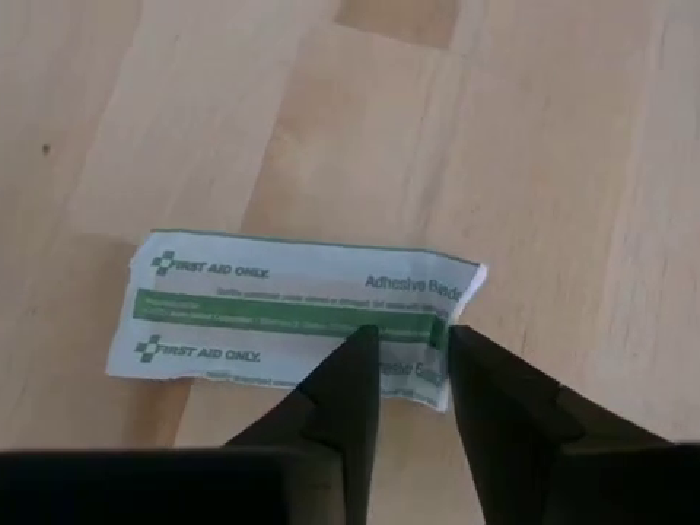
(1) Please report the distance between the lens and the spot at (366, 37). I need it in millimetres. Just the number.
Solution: 90
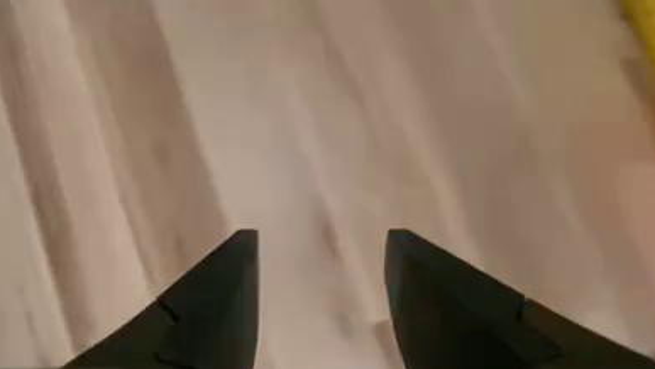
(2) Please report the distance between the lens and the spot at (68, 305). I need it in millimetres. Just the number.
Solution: 249
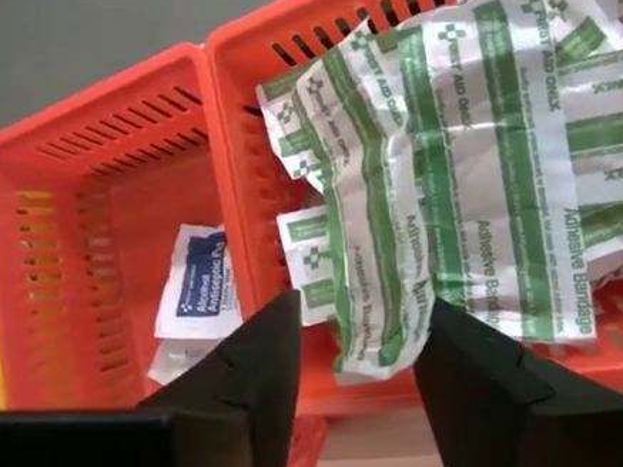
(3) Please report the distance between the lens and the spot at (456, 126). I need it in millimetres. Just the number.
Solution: 114
